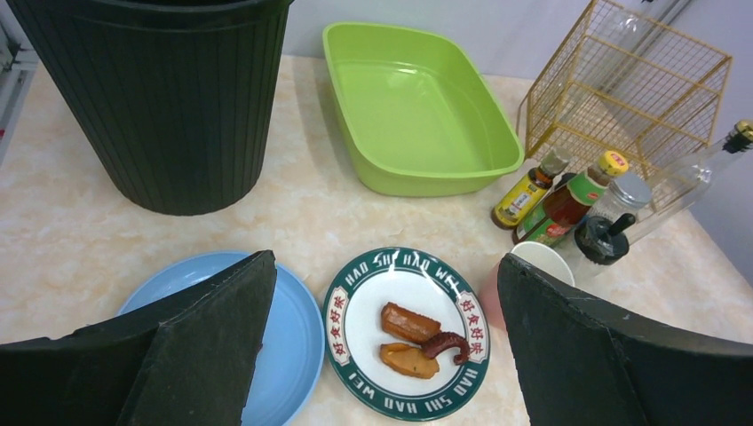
how far left or right do the fingers have to go to be in line with the blue plate @ (291, 355)
left by 9.4 centimetres
Which way, and how far, should the hand shift sideways to be centered on the food plate @ (399, 275)?
right by 2.0 centimetres
How far away along the pointing direction is the blue plate @ (291, 355) from the gripper fingertips?
6.0 centimetres
